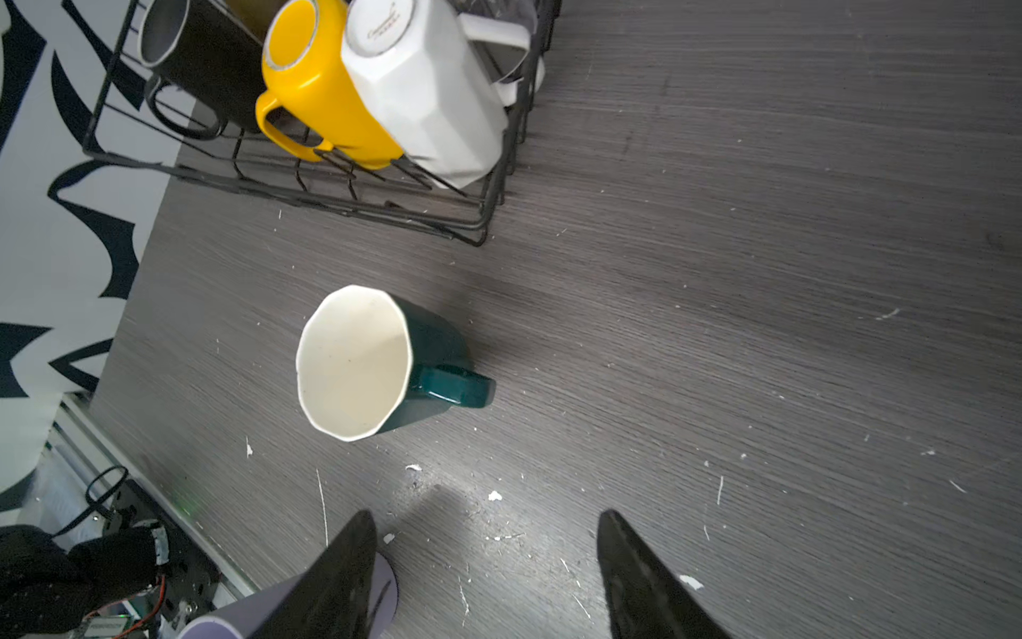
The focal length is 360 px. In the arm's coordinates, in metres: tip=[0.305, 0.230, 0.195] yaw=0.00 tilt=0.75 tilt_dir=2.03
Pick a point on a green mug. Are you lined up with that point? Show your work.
Green mug: at (378, 355)
Spot straight below the gripper: (590, 446)
Offset right in the picture ≈ -0.144 m
Offset up in the picture ≈ 0.059 m
Picture right, in the arm's axes = (cos(yaw), sin(yaw)) = (cos(0.00), sin(0.00)) = (1.000, 0.000)
Picture up, in the arm's axes = (-sin(yaw), cos(yaw)) = (0.000, 1.000)
Move = offset right × picture right + offset up × picture up = -0.144 × (1.000, 0.000) + 0.059 × (0.000, 1.000) = (-0.144, 0.059) m
Target = tip + move = (0.305, 0.230) + (-0.144, 0.059) = (0.161, 0.289) m
Distance to move = √((-0.144)² + 0.059²) = 0.156 m
Lined up (within 0.02 m)? 0.156 ≥ 0.02, so no
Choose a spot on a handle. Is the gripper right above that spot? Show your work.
Handle: at (268, 103)
Spot straight below the gripper: (590, 446)
Offset right in the picture ≈ -0.209 m
Offset up in the picture ≈ 0.232 m
Picture right, in the arm's axes = (cos(yaw), sin(yaw)) = (cos(0.00), sin(0.00)) = (1.000, 0.000)
Picture up, in the arm's axes = (-sin(yaw), cos(yaw)) = (0.000, 1.000)
Move = offset right × picture right + offset up × picture up = -0.209 × (1.000, 0.000) + 0.232 × (0.000, 1.000) = (-0.209, 0.232) m
Target = tip + move = (0.305, 0.230) + (-0.209, 0.232) = (0.096, 0.462) m
Distance to move = √((-0.209)² + 0.232²) = 0.312 m
Lined up (within 0.02 m)? 0.312 ≥ 0.02, so no
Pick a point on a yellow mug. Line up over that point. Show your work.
Yellow mug: at (310, 87)
Spot straight below the gripper: (590, 446)
Offset right in the picture ≈ -0.153 m
Offset up in the picture ≈ 0.218 m
Picture right, in the arm's axes = (cos(yaw), sin(yaw)) = (cos(0.00), sin(0.00)) = (1.000, 0.000)
Picture up, in the arm's axes = (-sin(yaw), cos(yaw)) = (0.000, 1.000)
Move = offset right × picture right + offset up × picture up = -0.153 × (1.000, 0.000) + 0.218 × (0.000, 1.000) = (-0.153, 0.218) m
Target = tip + move = (0.305, 0.230) + (-0.153, 0.218) = (0.152, 0.448) m
Distance to move = √((-0.153)² + 0.218²) = 0.266 m
Lined up already (within 0.02 m)? 0.266 ≥ 0.02, so no
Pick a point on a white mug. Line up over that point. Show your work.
White mug: at (423, 87)
Spot straight below the gripper: (590, 446)
Offset right in the picture ≈ -0.065 m
Offset up in the picture ≈ 0.190 m
Picture right, in the arm's axes = (cos(yaw), sin(yaw)) = (cos(0.00), sin(0.00)) = (1.000, 0.000)
Picture up, in the arm's axes = (-sin(yaw), cos(yaw)) = (0.000, 1.000)
Move = offset right × picture right + offset up × picture up = -0.065 × (1.000, 0.000) + 0.190 × (0.000, 1.000) = (-0.065, 0.190) m
Target = tip + move = (0.305, 0.230) + (-0.065, 0.190) = (0.240, 0.420) m
Distance to move = √((-0.065)² + 0.190²) = 0.201 m
Lined up already (within 0.02 m)? 0.201 ≥ 0.02, so no
